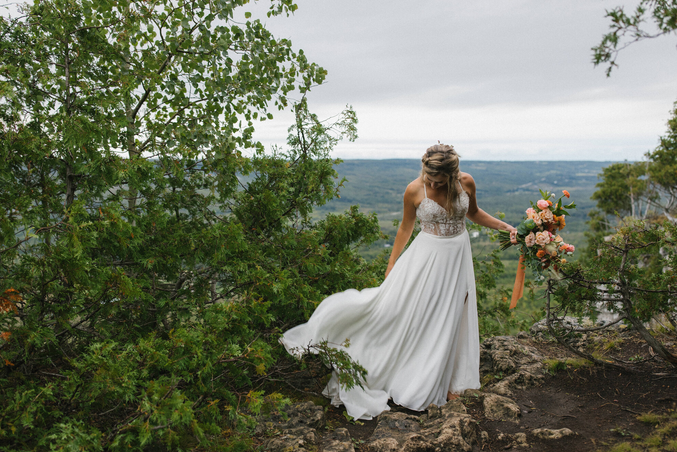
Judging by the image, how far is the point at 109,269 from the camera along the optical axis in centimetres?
309

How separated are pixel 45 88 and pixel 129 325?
8.06 feet

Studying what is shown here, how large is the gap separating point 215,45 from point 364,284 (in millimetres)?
3451

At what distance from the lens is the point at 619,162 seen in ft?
102

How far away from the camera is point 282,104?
5463mm

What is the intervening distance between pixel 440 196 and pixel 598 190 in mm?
33358

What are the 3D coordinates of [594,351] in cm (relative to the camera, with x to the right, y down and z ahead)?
(303, 149, 474)

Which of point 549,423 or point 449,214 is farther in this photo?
point 449,214

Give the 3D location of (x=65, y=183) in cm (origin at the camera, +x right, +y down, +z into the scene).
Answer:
(-268, -42, 388)

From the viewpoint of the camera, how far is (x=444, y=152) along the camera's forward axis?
4132 millimetres

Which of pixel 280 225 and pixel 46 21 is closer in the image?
pixel 46 21

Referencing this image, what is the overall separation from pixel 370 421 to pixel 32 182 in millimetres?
4010

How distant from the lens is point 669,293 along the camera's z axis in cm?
382

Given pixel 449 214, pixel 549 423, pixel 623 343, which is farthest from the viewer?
pixel 623 343

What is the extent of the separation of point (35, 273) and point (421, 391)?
360 cm

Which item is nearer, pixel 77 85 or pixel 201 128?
pixel 77 85

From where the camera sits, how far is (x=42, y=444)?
2.31m

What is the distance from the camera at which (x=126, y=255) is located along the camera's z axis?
4.22m

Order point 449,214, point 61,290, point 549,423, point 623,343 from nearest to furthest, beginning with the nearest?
point 61,290
point 549,423
point 449,214
point 623,343

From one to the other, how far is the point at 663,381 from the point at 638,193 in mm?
30423

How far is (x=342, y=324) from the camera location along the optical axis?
4392 millimetres

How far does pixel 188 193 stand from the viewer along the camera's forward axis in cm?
504

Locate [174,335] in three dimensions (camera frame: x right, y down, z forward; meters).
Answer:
(-1.24, 0.83, 3.00)
